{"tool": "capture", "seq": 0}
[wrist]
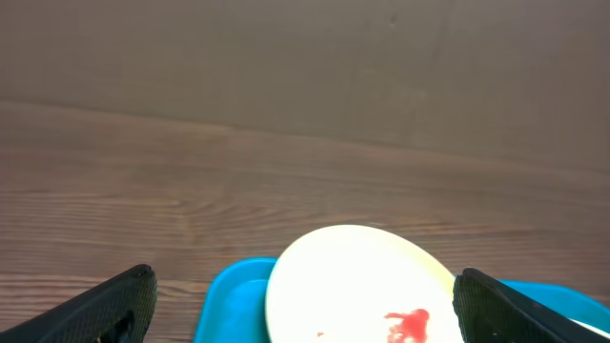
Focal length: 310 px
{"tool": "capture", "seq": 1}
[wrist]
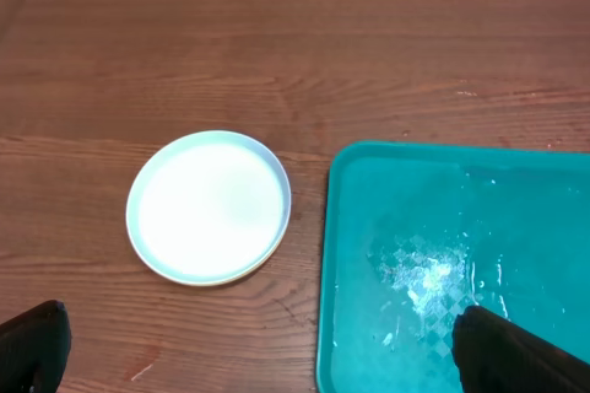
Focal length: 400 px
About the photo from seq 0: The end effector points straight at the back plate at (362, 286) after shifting 2 in right and 6 in down.
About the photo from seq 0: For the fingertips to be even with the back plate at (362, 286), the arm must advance 6 in.
